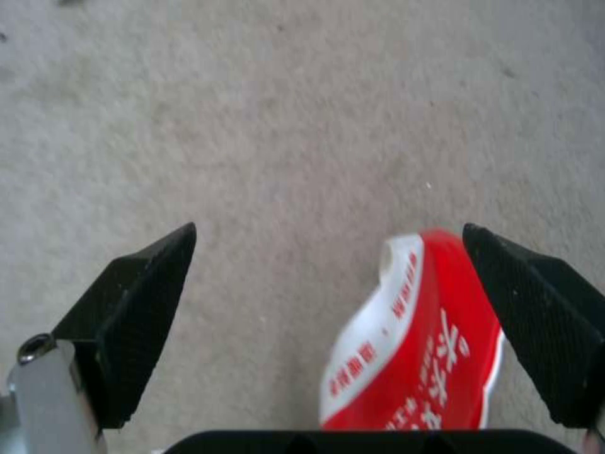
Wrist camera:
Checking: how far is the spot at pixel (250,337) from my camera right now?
8.1 inches.

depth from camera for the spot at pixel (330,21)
I'd say 14.6 inches.

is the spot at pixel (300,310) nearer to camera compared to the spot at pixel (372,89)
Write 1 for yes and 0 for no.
1

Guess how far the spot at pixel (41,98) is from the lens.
12.0 inches, roughly.

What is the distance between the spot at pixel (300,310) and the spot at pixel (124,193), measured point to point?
6.6 inches or so.

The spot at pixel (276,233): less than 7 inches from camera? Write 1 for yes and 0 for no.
0

